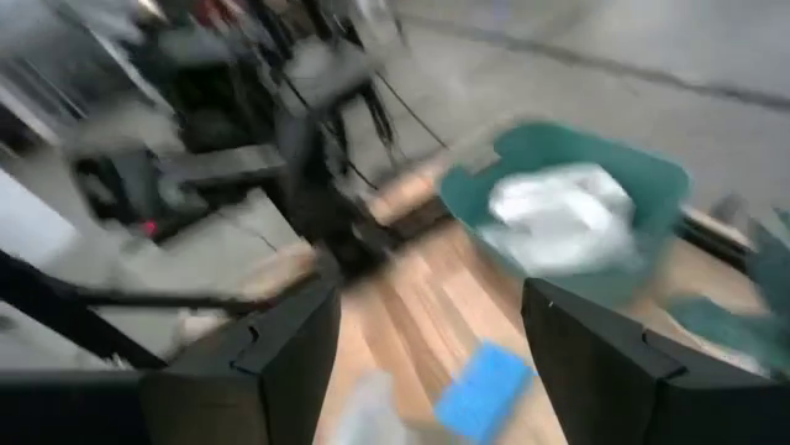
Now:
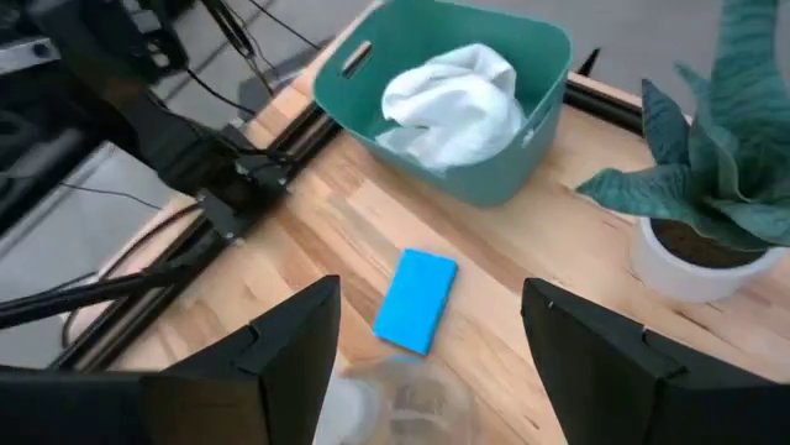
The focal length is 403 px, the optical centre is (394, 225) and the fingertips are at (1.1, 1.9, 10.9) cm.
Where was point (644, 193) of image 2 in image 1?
[736, 325]
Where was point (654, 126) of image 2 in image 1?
[761, 267]
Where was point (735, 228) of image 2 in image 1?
out of view
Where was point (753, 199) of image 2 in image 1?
out of view
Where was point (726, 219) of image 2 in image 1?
out of view
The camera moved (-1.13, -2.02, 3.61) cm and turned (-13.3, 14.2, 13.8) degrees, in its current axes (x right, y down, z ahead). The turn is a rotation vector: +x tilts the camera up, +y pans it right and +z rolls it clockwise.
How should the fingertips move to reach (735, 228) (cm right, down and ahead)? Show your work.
Match in image 1: out of view, so can't triangulate
Depth by eye ≈ 25.2 cm
Right of the camera ≈ 21.6 cm
Down from the camera ≈ 0.2 cm
Offset = (right, down, depth) - fingertips = (21.6, 0.2, 25.2) - (1.1, 1.9, 10.9) = (20.5, -1.7, 14.3) cm
Would closing now pinch that exact spot? no
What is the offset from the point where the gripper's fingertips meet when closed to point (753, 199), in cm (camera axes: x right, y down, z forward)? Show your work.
Match in image 1: out of view, so can't triangulate
Depth by eye ≈ 23.6 cm
Right of the camera ≈ 21.3 cm
Down from the camera ≈ -1.5 cm
Offset = (right, down, depth) - fingertips = (21.3, -1.5, 23.6) - (1.1, 1.9, 10.9) = (20.2, -3.4, 12.7) cm
Would closing now pinch that exact spot? no
